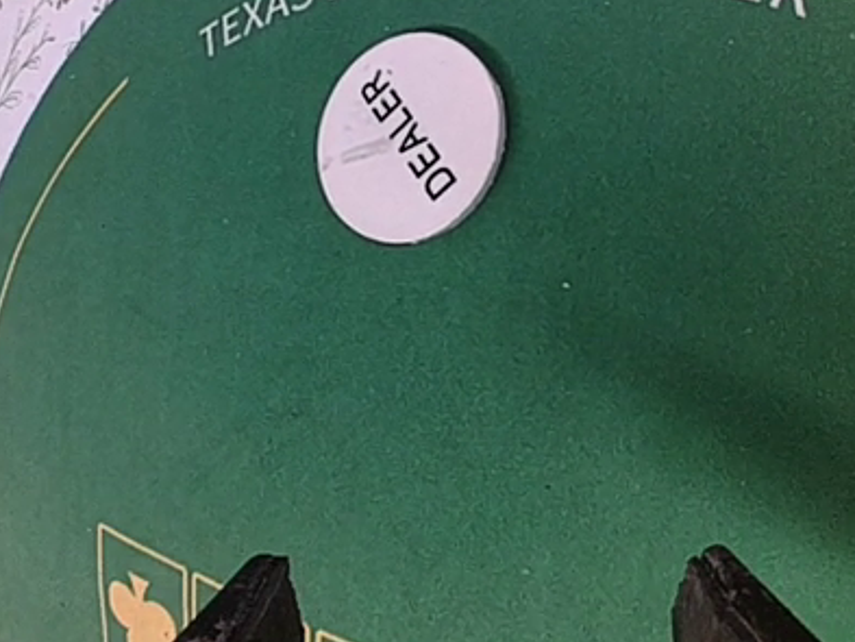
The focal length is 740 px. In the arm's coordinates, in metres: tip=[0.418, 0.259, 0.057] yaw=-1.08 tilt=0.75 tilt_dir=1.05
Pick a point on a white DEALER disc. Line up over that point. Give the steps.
White DEALER disc: at (410, 151)
Where the gripper would land: (593, 518)
Offset right in the image ~ -0.037 m
Offset up in the image ~ 0.077 m
Image right, in the arm's axes = (cos(yaw), sin(yaw)) = (cos(-1.08), sin(-1.08)) = (0.471, -0.882)
Image up, in the arm's axes = (-sin(yaw), cos(yaw)) = (0.882, 0.471)
Move = offset right * image right + offset up * image up = -0.037 * (0.471, -0.882) + 0.077 * (0.882, 0.471) = (0.050, 0.069) m
Target = tip + move = (0.418, 0.259) + (0.050, 0.069) = (0.468, 0.328) m
Distance to move = sqrt(0.050**2 + 0.069**2) = 0.085 m
Already lined up (within 0.02 m)? 0.085 >= 0.02, so no
